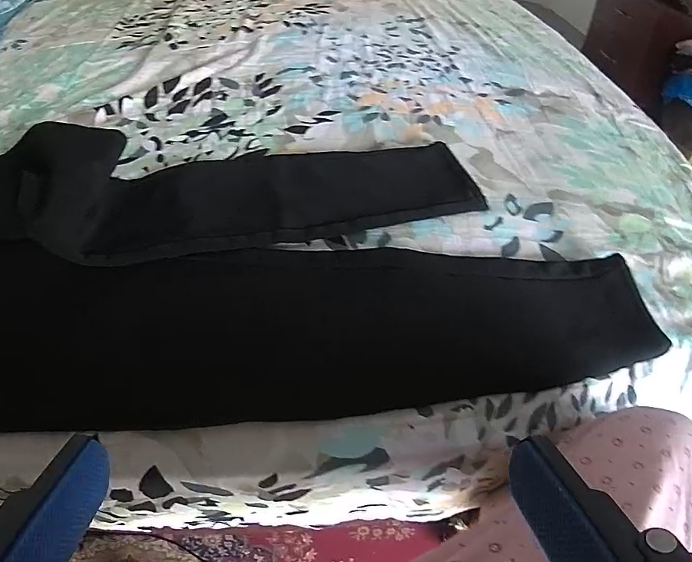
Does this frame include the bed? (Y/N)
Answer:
Y
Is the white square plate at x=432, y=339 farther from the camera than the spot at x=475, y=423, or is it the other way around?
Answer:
not found
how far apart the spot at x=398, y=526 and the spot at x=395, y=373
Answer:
roughly 46.3 cm
